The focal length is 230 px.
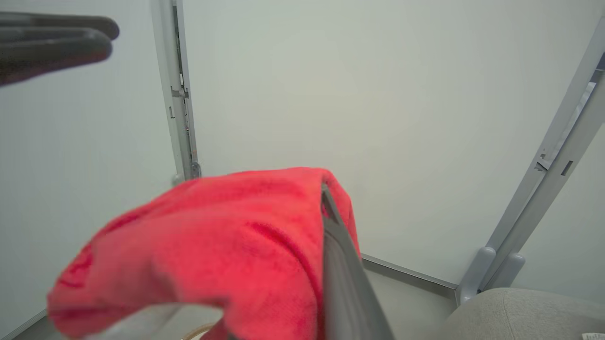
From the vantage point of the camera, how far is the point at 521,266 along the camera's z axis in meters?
0.57

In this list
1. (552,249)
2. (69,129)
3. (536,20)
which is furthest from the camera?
(552,249)

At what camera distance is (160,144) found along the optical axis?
0.68 m

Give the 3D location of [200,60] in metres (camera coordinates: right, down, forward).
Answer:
(-0.311, -0.340, 0.710)

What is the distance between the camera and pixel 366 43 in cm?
53.2

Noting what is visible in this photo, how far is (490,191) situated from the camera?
545 millimetres

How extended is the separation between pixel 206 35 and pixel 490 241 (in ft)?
3.18

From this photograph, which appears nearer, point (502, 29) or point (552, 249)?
point (502, 29)

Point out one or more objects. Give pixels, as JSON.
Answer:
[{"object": "cloth", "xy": [212, 245]}]

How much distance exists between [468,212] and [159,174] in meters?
0.87

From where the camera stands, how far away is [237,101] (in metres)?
0.72

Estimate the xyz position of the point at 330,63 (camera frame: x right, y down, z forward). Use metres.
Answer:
(0.073, -0.267, 0.577)

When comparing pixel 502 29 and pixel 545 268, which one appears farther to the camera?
pixel 545 268

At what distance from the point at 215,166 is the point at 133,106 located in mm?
336

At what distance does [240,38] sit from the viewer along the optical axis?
2.089 ft

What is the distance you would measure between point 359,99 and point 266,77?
0.27m

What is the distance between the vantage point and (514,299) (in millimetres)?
348

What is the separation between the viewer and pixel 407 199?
0.63m
